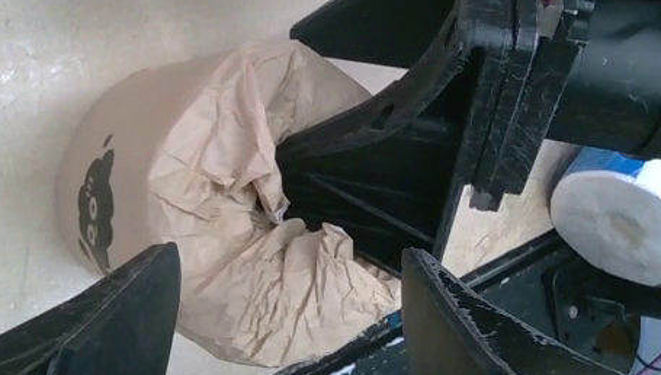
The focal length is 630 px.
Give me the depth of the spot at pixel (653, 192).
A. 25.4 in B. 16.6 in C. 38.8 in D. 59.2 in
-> B.
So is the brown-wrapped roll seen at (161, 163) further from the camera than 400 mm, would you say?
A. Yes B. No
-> B.
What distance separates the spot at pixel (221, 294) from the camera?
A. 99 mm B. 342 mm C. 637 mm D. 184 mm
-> D.
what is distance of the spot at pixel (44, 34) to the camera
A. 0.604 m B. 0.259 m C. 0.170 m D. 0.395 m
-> B.
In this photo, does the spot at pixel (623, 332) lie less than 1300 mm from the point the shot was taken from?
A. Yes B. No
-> A.
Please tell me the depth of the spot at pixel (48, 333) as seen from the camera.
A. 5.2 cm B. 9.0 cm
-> B.
